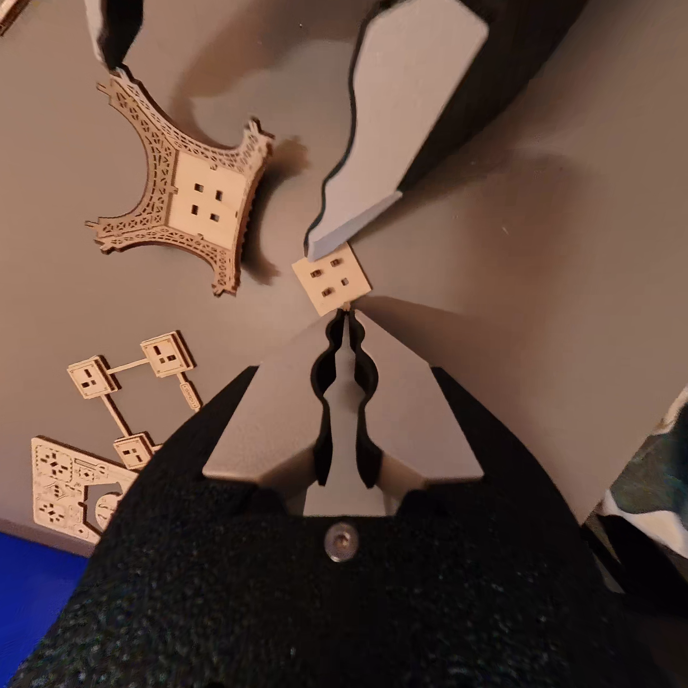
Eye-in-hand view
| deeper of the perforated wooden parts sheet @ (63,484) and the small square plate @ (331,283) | perforated wooden parts sheet |
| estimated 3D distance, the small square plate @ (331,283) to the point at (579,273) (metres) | 0.124 |
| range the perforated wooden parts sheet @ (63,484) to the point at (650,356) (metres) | 0.395 |
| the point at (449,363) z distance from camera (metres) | 0.164 |
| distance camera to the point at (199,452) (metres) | 0.069 |
